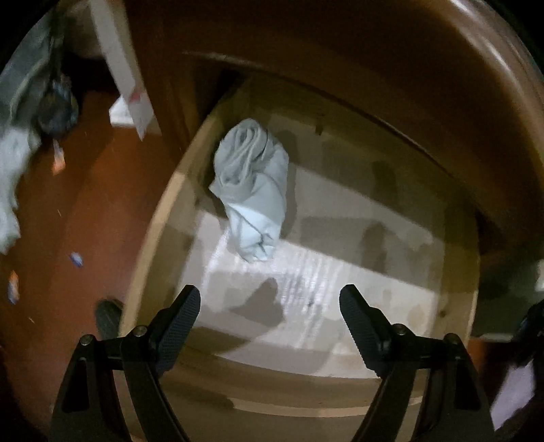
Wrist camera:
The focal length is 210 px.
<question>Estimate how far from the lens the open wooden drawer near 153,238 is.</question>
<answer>Roughly 12.2 cm</answer>
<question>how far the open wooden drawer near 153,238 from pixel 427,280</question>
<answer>Roughly 32.6 cm</answer>
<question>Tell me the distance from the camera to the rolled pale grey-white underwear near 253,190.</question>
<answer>Roughly 15.9 cm</answer>
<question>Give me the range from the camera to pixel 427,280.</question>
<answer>Roughly 23.3 cm</answer>
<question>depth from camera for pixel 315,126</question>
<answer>Roughly 23.1 cm</answer>
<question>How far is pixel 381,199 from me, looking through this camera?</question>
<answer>Roughly 24.1 cm</answer>
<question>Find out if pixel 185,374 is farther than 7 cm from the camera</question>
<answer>Yes</answer>
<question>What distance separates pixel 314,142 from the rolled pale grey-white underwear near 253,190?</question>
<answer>Roughly 12.8 cm</answer>
